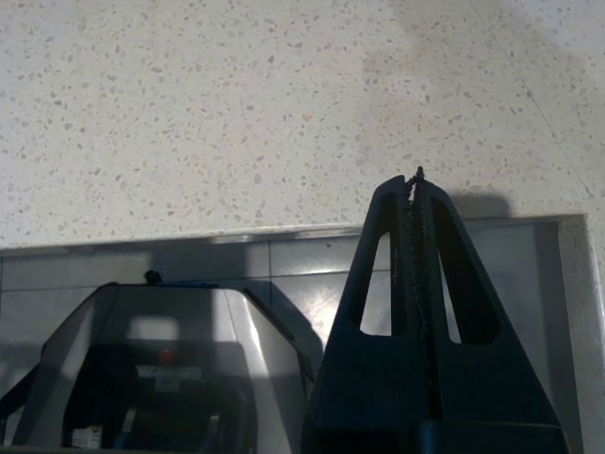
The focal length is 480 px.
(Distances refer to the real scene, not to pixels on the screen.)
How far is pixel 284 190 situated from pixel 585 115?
163mm

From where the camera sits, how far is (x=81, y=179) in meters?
0.269

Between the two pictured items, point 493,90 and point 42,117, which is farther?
point 42,117

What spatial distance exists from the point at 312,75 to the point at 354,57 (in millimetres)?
25

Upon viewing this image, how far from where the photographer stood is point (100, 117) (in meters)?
0.272

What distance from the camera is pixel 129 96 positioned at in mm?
271

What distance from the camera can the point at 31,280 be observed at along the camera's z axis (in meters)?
1.147

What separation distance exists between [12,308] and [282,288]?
0.595 metres

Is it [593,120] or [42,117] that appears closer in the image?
[593,120]

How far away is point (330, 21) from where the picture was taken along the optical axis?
26.3 centimetres

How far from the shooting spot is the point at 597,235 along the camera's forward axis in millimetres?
226

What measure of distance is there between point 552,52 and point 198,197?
204mm

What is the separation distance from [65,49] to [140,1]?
0.162ft

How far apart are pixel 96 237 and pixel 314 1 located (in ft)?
0.564

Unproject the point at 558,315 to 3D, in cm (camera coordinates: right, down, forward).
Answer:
(13.6, 4.7, 24.3)

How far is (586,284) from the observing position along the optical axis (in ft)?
0.747

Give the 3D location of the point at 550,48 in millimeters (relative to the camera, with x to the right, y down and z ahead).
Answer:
(135, -98, 246)

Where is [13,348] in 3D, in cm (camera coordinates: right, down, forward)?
(-61.2, 25.8, 111.1)

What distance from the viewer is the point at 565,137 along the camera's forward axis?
23.7 cm

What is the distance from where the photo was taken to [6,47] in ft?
0.944

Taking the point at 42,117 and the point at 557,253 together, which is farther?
the point at 42,117
